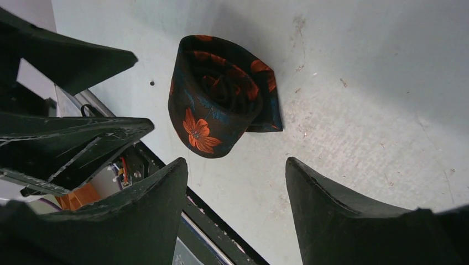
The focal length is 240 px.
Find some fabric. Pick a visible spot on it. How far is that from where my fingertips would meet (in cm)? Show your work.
Where the fingertips would meet: pixel (235, 161), depth ~ 14.9 cm
Fabric: pixel (223, 97), depth ~ 18.6 cm
Forward = object depth - fingertip depth = 18.6 - 14.9 = 3.7 cm
Right of the fingertips ~ -0.9 cm
Down from the fingertips ~ -4.5 cm
Total distance = sqrt(forward**2 + right**2 + down**2) = sqrt(3.7**2 + (-0.9)**2 + (-4.5)**2) = 5.9 cm
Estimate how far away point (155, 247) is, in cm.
9.2
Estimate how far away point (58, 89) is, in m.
0.600
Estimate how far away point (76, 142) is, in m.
0.168
